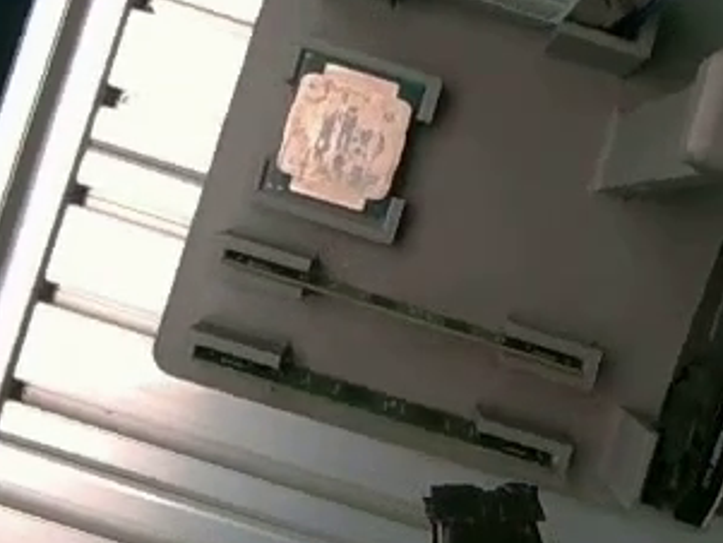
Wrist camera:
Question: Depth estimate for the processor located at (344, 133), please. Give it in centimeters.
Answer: 34.6 cm

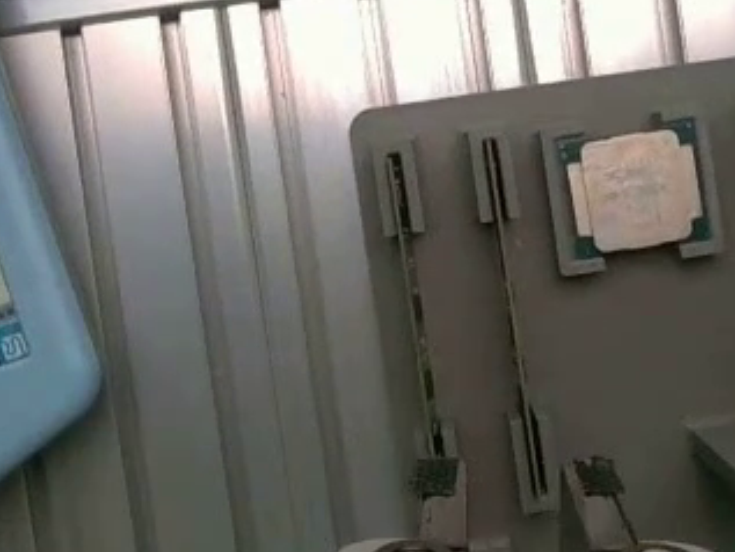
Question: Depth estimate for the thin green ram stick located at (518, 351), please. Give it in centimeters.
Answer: 34.8 cm

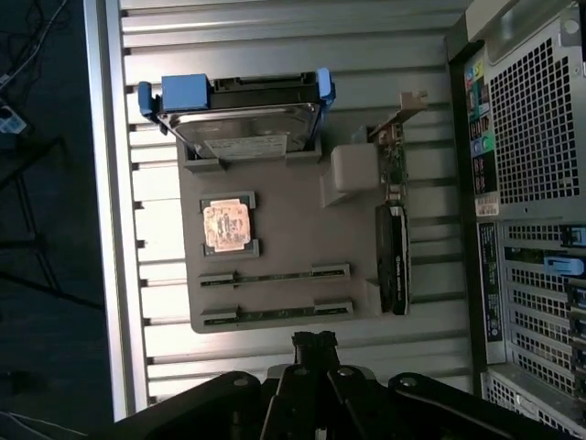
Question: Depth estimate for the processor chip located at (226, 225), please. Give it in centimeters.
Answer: 34.7 cm

